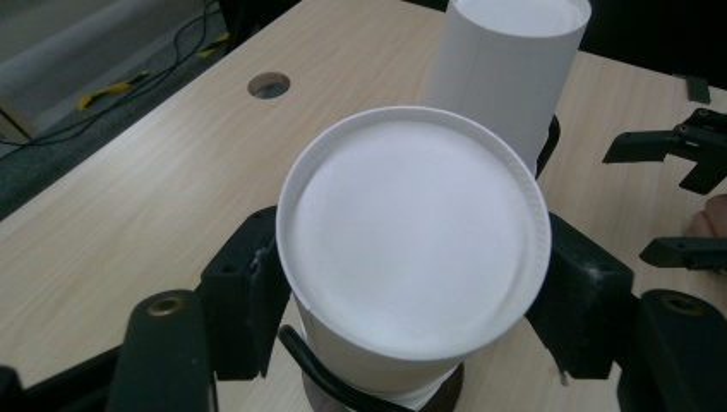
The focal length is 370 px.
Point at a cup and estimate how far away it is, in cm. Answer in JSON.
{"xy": [412, 227], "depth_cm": 7.7}
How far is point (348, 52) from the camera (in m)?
0.469
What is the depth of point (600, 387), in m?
0.246
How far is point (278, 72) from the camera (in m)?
0.445
